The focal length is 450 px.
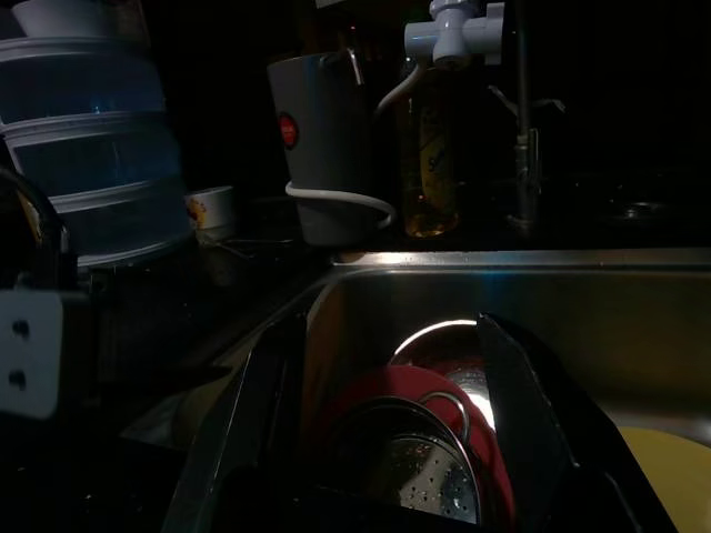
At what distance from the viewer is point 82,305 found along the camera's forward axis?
162 mm

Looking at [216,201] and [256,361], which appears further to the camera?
[216,201]

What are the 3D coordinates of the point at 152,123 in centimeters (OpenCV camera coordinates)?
(-30.8, -20.9, 68.3)

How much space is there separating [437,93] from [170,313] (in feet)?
1.230

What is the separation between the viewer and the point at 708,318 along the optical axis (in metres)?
0.424

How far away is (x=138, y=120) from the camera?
652 mm

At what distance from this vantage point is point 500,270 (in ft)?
1.643

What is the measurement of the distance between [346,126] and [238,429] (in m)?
0.506

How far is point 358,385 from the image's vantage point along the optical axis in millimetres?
418

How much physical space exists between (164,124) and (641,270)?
2.240 ft

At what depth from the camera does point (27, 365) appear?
160 mm

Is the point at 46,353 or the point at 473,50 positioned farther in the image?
the point at 473,50

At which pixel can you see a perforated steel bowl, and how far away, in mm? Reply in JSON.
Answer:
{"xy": [417, 468], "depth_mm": 369}

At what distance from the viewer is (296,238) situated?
2.182 feet

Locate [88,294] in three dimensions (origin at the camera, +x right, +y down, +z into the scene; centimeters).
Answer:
(-10.0, 1.3, 16.8)

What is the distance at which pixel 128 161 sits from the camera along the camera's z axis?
661 millimetres

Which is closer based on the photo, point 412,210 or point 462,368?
point 462,368

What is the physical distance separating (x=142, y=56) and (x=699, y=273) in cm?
76.5
